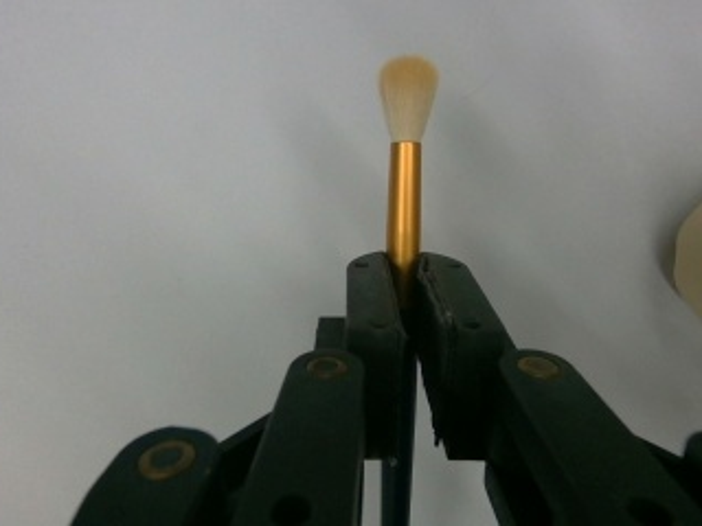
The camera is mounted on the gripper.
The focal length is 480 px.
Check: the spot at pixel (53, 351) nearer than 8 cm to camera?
nope
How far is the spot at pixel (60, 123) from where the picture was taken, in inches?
About 5.6 in.
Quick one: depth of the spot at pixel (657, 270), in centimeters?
Its depth is about 13.8 cm.
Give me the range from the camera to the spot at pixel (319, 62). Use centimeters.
The depth is 14.0 cm.
